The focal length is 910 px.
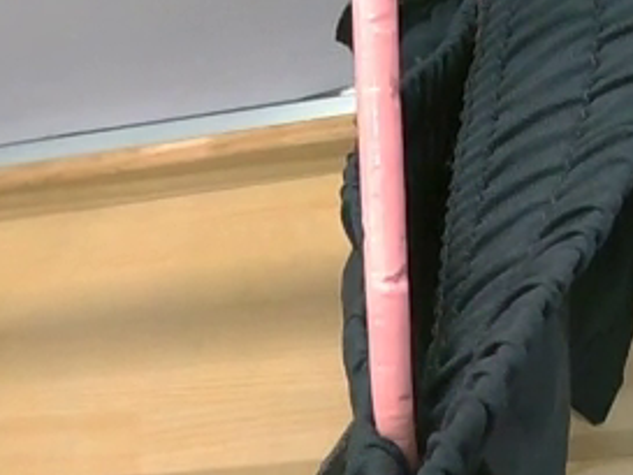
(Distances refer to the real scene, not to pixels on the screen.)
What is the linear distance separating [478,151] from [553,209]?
15 millimetres

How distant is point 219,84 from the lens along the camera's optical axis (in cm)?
64.3

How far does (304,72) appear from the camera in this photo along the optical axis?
63.0 cm

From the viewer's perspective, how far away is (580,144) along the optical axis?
0.425 feet

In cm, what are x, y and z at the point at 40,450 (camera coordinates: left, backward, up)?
(17.4, -59.0, -13.6)

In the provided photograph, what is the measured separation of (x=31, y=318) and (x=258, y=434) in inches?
7.13

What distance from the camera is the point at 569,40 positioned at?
13.4 centimetres

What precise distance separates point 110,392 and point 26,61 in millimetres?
221

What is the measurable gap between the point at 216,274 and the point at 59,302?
4.35 inches

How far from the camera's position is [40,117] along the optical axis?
683 millimetres

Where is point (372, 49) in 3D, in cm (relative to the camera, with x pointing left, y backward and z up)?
(-0.7, -11.3, 2.3)

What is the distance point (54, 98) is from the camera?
66.1 cm

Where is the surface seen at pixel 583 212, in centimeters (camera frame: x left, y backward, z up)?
(-3.7, -12.5, 0.4)

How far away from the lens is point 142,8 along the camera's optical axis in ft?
1.880

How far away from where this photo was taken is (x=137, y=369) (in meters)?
0.591

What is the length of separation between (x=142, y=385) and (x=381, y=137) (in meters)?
0.498

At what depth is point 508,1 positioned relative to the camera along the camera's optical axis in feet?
0.458

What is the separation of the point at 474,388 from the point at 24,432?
1.762 feet
